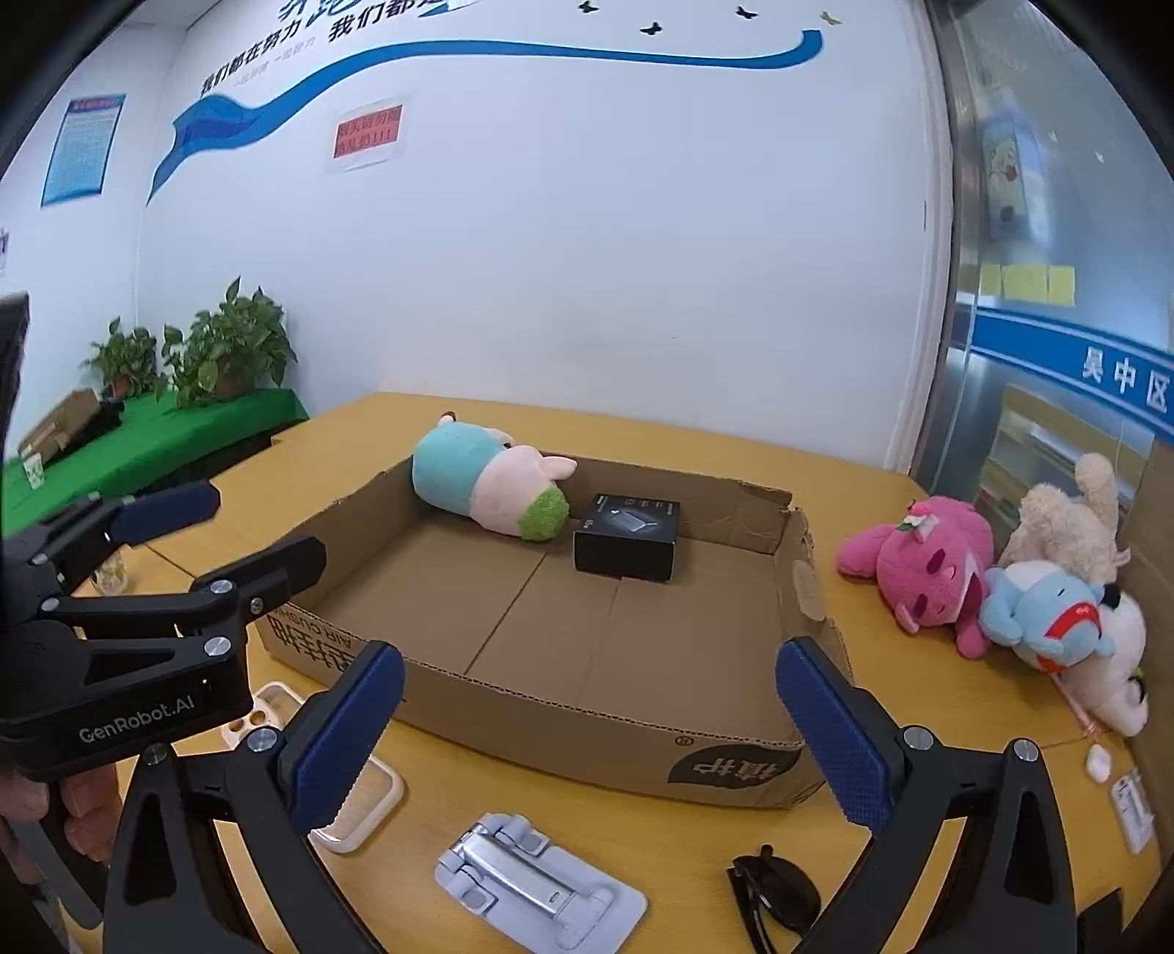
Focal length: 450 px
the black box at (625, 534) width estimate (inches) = 3.8
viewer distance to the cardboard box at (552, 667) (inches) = 13.2
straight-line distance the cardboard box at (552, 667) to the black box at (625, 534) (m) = 0.152
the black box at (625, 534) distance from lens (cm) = 43.1
